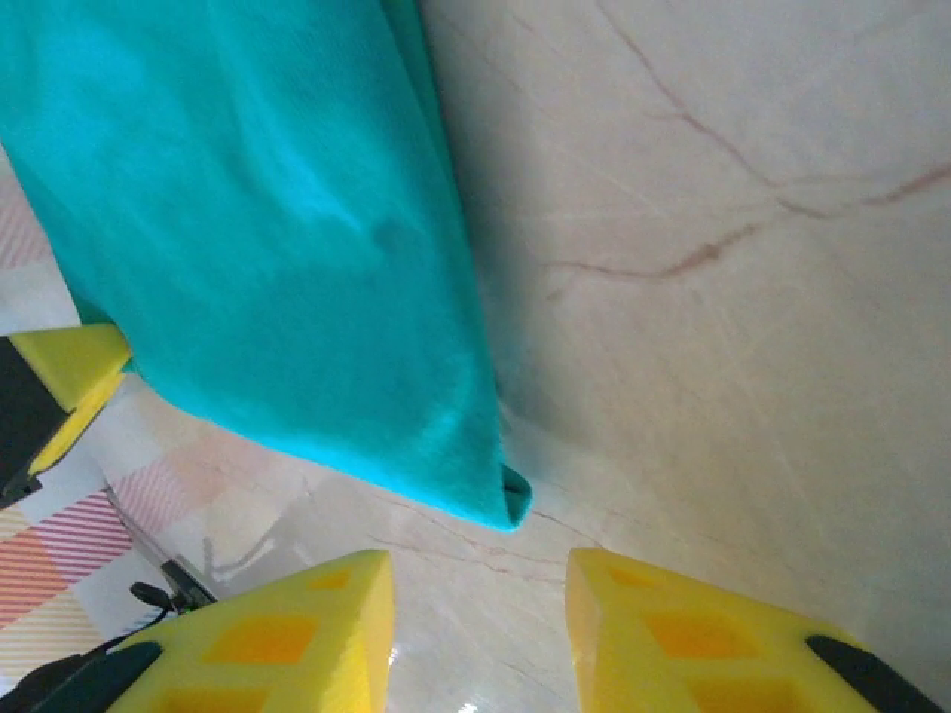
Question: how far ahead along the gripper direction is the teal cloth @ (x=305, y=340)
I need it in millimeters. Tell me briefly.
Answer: Something like 47 mm.

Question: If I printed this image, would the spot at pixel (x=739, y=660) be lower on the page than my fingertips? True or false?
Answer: True.

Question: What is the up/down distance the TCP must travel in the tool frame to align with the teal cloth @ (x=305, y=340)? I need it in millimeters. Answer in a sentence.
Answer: Moving 20 mm up aligns it.

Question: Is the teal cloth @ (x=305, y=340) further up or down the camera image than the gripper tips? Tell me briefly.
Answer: The teal cloth @ (x=305, y=340) is further up in the camera image.

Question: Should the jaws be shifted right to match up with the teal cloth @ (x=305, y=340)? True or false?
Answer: false

